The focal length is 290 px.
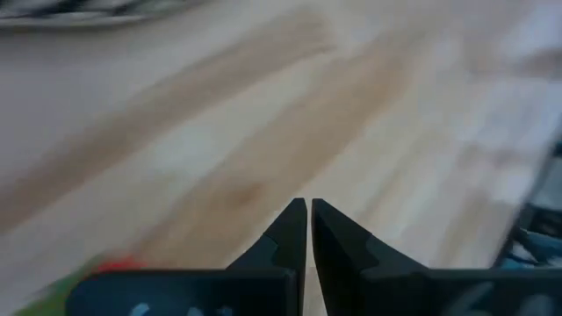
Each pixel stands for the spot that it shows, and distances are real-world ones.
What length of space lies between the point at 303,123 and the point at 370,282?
113 mm

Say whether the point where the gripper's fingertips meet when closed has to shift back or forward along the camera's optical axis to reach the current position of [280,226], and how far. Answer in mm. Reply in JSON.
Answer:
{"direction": "back", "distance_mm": 29}

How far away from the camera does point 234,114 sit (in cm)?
13.4

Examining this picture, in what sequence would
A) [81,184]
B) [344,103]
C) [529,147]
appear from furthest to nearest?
1. [529,147]
2. [344,103]
3. [81,184]

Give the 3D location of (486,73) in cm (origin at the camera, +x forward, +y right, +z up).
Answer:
(27.0, 19.6, 8.4)

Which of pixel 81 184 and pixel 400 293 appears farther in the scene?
pixel 81 184

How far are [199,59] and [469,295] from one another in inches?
4.87

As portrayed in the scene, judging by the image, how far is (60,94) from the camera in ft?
0.324

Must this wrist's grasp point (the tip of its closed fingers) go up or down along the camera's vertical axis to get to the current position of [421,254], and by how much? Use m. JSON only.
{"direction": "down", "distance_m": 0.054}

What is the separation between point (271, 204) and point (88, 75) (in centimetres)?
9.6

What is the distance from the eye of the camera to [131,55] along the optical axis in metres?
0.110

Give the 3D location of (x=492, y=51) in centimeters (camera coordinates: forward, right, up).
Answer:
(27.5, 20.4, 10.7)

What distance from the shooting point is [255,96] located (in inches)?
5.50

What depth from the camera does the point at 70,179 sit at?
0.332 feet

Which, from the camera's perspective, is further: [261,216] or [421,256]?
[421,256]

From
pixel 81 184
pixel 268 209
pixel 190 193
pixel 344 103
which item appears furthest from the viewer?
pixel 344 103

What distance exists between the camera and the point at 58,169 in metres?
0.099

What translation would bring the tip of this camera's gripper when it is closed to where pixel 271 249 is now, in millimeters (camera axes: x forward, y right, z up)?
(-44, -13, -2)

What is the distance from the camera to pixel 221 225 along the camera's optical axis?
0.133 metres

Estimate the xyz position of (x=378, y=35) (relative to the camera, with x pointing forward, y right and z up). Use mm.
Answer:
(186, 62, 82)

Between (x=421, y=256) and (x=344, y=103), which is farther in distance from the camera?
(x=421, y=256)

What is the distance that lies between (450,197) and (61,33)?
10.80 inches

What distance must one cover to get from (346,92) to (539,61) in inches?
13.05

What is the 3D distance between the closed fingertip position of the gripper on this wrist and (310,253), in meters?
0.062

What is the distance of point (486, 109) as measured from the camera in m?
0.272

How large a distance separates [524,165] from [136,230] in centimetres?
40.3

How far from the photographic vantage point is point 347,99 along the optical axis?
17.3 centimetres
